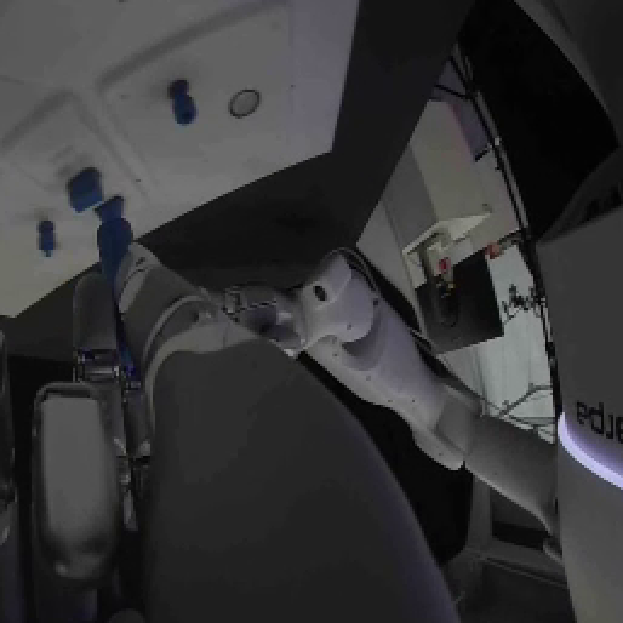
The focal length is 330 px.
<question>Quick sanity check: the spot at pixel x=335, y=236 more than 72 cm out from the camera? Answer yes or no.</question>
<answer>No</answer>
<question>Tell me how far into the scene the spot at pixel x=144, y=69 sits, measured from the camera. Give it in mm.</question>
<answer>152 mm</answer>
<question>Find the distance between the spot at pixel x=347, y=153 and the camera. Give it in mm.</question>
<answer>341 mm</answer>
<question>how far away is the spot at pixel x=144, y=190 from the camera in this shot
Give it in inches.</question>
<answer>9.3 in</answer>
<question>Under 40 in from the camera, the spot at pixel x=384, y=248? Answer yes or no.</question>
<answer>No</answer>
